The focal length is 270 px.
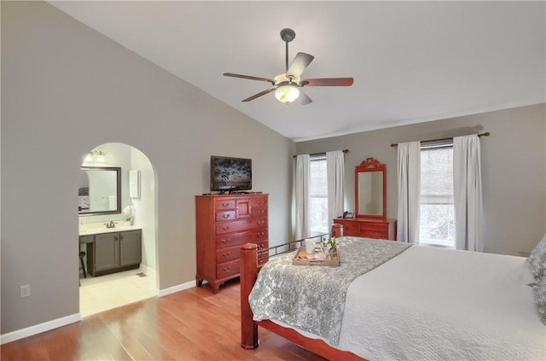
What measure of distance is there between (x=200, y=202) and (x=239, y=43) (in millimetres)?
2272

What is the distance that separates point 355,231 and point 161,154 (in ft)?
11.1

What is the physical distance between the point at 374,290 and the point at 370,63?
2526 mm

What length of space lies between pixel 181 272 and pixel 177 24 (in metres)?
3.24

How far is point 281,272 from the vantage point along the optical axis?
217 cm

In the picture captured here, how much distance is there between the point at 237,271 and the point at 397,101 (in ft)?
11.4

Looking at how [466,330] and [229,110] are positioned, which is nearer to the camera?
[466,330]

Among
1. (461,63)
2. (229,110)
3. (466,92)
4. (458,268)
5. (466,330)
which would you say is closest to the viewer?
(466,330)

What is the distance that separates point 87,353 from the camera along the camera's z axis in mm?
2410

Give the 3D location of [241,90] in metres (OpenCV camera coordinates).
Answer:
(-0.48, -1.38, 4.09)

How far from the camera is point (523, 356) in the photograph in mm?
1223

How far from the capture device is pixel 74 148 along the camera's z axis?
10.1 ft

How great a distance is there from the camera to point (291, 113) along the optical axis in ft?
15.3

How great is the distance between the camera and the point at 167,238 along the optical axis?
381 cm

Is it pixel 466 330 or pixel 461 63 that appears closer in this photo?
pixel 466 330

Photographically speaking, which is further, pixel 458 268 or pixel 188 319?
pixel 188 319

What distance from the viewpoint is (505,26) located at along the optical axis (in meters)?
2.37

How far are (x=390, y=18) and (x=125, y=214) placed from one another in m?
5.04

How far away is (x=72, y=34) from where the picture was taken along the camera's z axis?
3037 millimetres

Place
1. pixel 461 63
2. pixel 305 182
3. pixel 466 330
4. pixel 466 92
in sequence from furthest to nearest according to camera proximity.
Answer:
pixel 305 182
pixel 466 92
pixel 461 63
pixel 466 330

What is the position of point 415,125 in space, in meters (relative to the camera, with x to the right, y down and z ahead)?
(2.36, -0.91, 4.42)

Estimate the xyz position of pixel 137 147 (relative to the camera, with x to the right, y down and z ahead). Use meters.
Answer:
(-1.80, -0.44, 3.55)

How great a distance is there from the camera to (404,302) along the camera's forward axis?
161cm
